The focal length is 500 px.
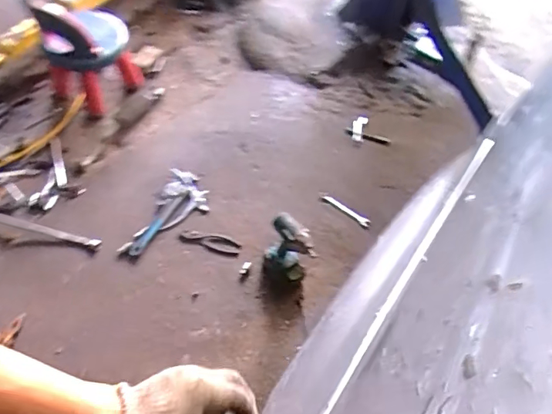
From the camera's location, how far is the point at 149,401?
1.487ft

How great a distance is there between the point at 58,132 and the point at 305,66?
3.870ft

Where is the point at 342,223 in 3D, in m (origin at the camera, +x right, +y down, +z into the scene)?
(0.244, 0.062, 1.822)

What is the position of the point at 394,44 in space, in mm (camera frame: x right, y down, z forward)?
(512, -704, 2160)

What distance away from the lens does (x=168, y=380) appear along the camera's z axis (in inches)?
18.91

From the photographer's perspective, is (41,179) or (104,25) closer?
(41,179)

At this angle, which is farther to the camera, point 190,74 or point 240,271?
point 190,74

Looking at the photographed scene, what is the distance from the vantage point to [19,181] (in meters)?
1.89

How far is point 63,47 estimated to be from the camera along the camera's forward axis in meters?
1.86

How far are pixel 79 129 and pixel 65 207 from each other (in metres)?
0.57

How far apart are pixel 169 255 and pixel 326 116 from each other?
95.1 centimetres

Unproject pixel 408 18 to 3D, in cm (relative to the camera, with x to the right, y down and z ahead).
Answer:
(57.7, -82.0, 217.8)

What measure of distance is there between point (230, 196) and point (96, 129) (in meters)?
0.78

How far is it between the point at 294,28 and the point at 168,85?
75.0 cm

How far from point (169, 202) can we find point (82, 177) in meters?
0.44

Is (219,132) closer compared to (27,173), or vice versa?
(27,173)

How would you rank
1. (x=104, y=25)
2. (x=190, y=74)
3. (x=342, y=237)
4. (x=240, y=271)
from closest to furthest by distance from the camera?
(x=240, y=271) → (x=342, y=237) → (x=104, y=25) → (x=190, y=74)

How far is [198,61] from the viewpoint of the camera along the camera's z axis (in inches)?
104.83

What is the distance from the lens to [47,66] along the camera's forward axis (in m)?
2.15

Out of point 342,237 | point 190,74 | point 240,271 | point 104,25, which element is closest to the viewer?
point 240,271

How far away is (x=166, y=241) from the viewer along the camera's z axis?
67.67 inches

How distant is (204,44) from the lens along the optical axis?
2.70 meters

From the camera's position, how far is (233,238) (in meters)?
1.73
